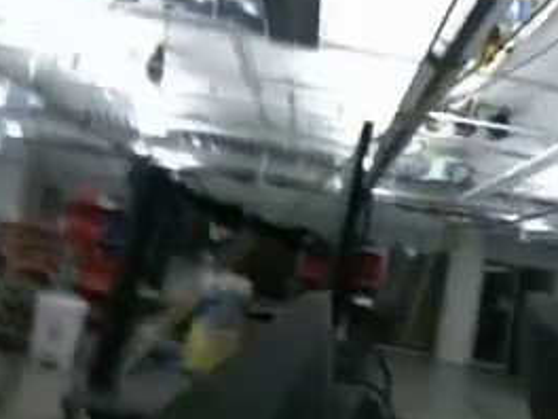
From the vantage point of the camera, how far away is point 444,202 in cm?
442.7

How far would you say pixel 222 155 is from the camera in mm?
4833

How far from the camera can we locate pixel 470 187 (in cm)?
440.0

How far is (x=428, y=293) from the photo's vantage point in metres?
4.398

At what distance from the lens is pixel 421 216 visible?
4.431m

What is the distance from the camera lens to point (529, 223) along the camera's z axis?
447.8cm

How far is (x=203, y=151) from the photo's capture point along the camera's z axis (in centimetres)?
484.1

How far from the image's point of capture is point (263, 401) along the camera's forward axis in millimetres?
70
